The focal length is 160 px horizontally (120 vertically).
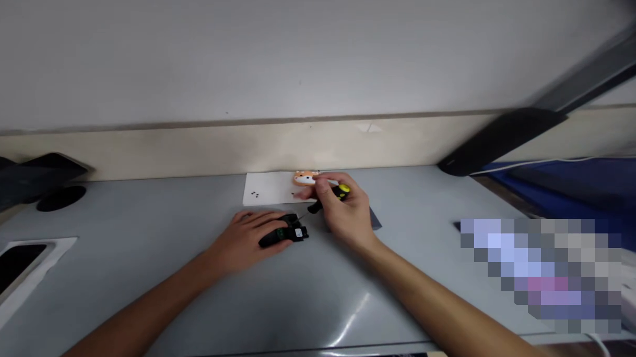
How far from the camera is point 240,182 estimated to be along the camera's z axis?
38.0 cm

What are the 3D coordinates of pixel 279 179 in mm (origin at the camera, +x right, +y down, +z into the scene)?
(-99, 3, 403)

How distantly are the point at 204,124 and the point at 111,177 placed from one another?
33.1cm

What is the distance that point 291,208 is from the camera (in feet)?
1.162

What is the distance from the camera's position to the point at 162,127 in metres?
0.247

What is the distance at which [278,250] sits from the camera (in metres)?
0.269

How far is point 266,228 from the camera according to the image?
0.859 ft

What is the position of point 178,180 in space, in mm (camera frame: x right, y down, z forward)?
(-347, 9, 340)

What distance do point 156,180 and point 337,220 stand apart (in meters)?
0.443

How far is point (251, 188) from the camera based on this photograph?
1.212ft

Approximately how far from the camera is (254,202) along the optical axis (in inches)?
13.55

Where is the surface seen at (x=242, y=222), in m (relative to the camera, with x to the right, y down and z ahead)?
(-0.134, 0.104, 0.271)

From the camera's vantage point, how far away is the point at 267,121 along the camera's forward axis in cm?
28.9

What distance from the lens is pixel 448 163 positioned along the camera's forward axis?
50.9 centimetres
